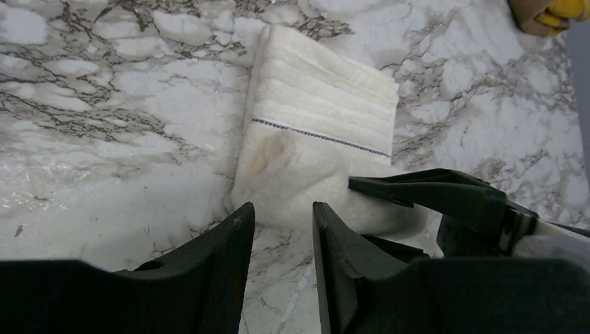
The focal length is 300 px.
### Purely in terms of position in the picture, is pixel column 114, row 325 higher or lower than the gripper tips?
In the picture, pixel column 114, row 325 appears lower than the gripper tips.

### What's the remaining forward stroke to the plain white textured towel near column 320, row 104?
4.6in from the fingertips.

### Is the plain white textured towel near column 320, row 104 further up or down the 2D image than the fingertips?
In the 2D image, the plain white textured towel near column 320, row 104 appears further up.

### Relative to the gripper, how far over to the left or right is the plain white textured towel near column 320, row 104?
Maybe 1.1in right.

